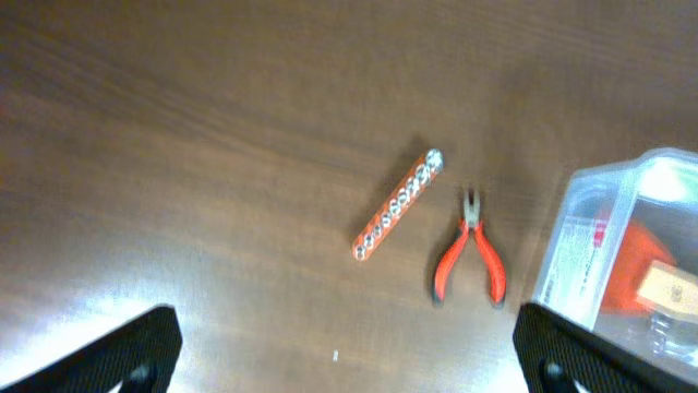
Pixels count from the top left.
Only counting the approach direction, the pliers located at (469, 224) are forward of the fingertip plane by 0.22 m.
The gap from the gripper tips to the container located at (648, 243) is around 0.35 m.
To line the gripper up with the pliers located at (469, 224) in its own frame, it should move 0.11 m to the right and 0.10 m down.
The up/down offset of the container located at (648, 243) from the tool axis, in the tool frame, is 0.10 m down.
